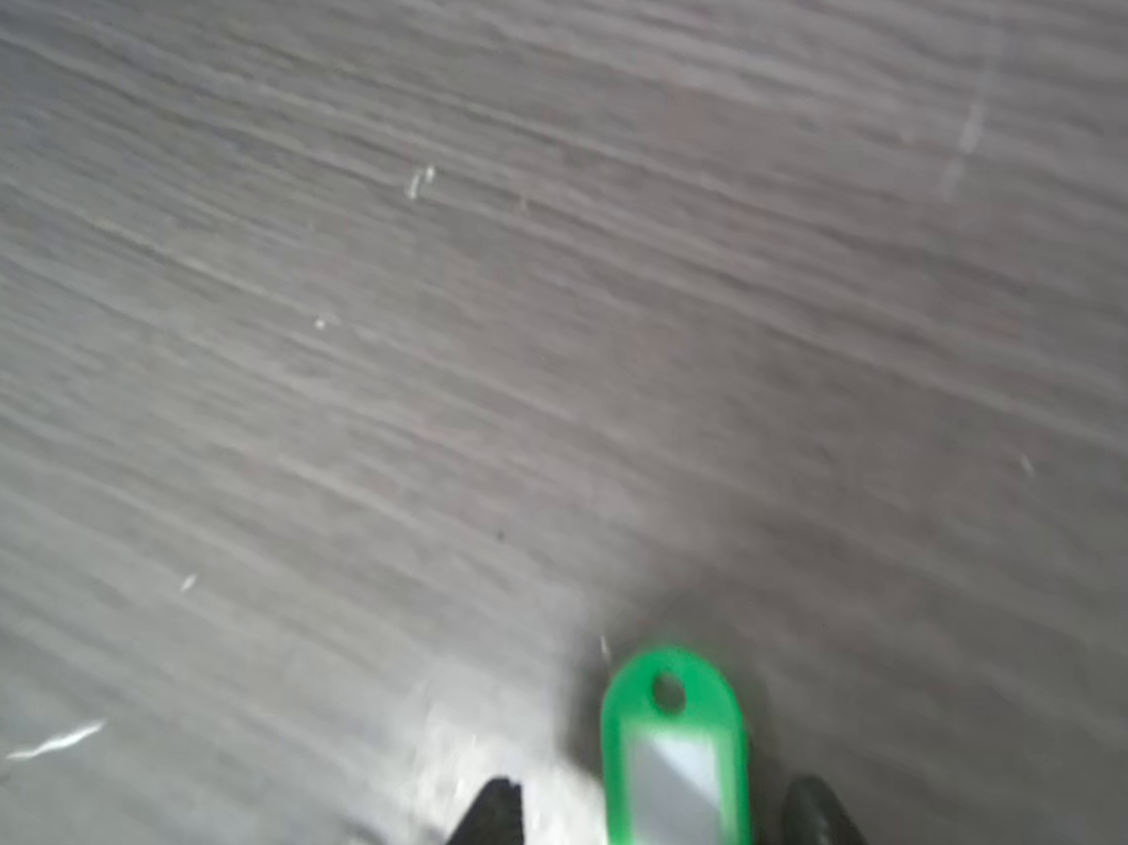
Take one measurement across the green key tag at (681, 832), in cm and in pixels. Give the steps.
Real size: about 2.1 cm
Opposite edges: (609, 837), (749, 829)
Size in the image = sqrt((749 - 609)^2 + (837 - 829)^2) = 140 px
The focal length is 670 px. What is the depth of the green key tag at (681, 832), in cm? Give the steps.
Distance from the camera = focal length * real size / size in the image = 670 * 2.1 / 140 = 10.1 cm
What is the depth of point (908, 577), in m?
0.097
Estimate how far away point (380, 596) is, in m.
0.114
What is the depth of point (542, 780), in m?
0.109
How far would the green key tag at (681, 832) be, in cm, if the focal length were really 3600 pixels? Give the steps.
Distance from the camera = focal length * real size / size in the image = 3600 * 2.1 / 140 = 54.0 cm
